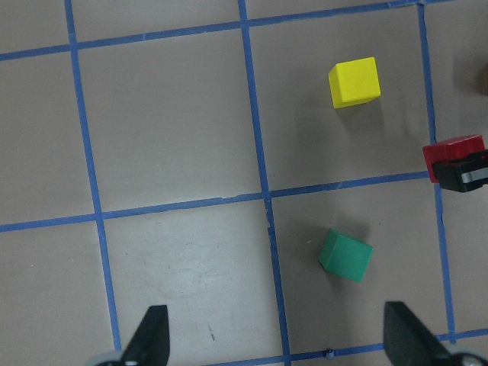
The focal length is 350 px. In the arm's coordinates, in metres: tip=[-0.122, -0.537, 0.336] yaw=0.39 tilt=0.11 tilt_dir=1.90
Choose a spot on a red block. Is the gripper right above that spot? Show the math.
Red block: pixel (453, 149)
Going straight down, the gripper lands at: (255, 224)
Gap right in the picture ≈ 0.203 m
Gap up in the picture ≈ 0.089 m
Picture right, in the arm's axes = (cos(yaw), sin(yaw)) = (cos(0.39), sin(0.39)) = (0.925, 0.380)
Picture up, in the arm's axes = (-sin(yaw), cos(yaw)) = (-0.380, 0.925)
Move = gap right × picture right + gap up × picture up = 0.203 × (0.925, 0.380) + 0.089 × (-0.380, 0.925) = (0.154, 0.159) m
Goal = tip + move = (-0.122, -0.537) + (0.154, 0.159) = (0.032, -0.378) m
Length of the move = √(0.154² + 0.159²) = 0.221 m
Lined up (within 0.02 m)? 0.221 ≥ 0.02, so no
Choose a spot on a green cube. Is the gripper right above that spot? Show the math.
Green cube: pixel (345, 257)
Going straight down, the gripper lands at: (255, 224)
Gap right in the picture ≈ 0.113 m
Gap up in the picture ≈ -0.039 m
Picture right, in the arm's axes = (cos(yaw), sin(yaw)) = (cos(0.39), sin(0.39)) = (0.925, 0.380)
Picture up, in the arm's axes = (-sin(yaw), cos(yaw)) = (-0.380, 0.925)
Move = gap right × picture right + gap up × picture up = 0.113 × (0.925, 0.380) + (-0.039) × (-0.380, 0.925) = (0.119, 0.007) m
Goal = tip + move = (-0.122, -0.537) + (0.119, 0.007) = (-0.003, -0.530) m
Length of the move = √(0.119² + 0.007²) = 0.119 m
Lined up (within 0.02 m)? 0.119 ≥ 0.02, so no
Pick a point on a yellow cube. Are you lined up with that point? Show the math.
Yellow cube: pixel (353, 79)
Going straight down, the gripper lands at: (255, 224)
Gap right in the picture ≈ 0.126 m
Gap up in the picture ≈ 0.186 m
Picture right, in the arm's axes = (cos(yaw), sin(yaw)) = (cos(0.39), sin(0.39)) = (0.925, 0.380)
Picture up, in the arm's axes = (-sin(yaw), cos(yaw)) = (-0.380, 0.925)
Move = gap right × picture right + gap up × picture up = 0.126 × (0.925, 0.380) + 0.186 × (-0.380, 0.925) = (0.046, 0.220) m
Goal = tip + move = (-0.122, -0.537) + (0.046, 0.220) = (-0.076, -0.317) m
Length of the move = √(0.046² + 0.220²) = 0.225 m
Lined up (within 0.02 m)? 0.225 ≥ 0.02, so no
